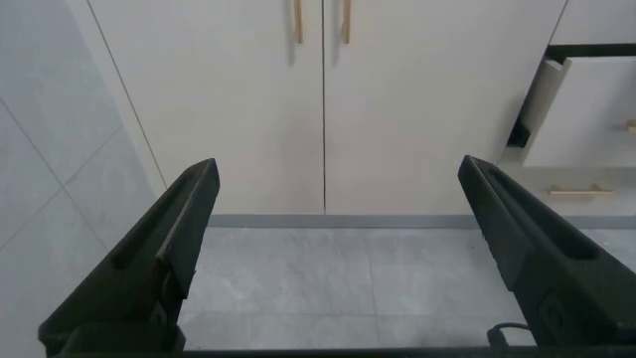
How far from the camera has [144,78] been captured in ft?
2.162

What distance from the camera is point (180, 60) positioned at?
0.635m

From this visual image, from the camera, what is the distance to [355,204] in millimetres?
894

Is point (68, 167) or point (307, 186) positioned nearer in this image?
point (68, 167)

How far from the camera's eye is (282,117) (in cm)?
71.7

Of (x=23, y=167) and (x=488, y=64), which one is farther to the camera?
(x=488, y=64)

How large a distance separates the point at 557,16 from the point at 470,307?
2.179ft

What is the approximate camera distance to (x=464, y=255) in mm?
937

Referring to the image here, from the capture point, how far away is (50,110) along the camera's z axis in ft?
1.766

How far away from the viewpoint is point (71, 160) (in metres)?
0.583

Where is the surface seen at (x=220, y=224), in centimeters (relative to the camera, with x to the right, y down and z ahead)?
(-30.5, 12.9, 102.8)

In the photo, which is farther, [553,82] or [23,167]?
[553,82]

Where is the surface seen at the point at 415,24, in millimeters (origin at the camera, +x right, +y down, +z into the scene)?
(179, -287, 584)

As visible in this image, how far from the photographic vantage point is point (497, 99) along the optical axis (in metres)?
0.675

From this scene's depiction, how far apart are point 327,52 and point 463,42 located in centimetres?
25.4

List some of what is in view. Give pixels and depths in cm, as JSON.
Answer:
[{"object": "double cabinet doors", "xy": [238, 109], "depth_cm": 70.5}, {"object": "grey floor", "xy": [328, 278], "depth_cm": 89.7}]

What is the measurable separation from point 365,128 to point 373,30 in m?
0.210

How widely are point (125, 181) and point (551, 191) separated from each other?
105.1 centimetres
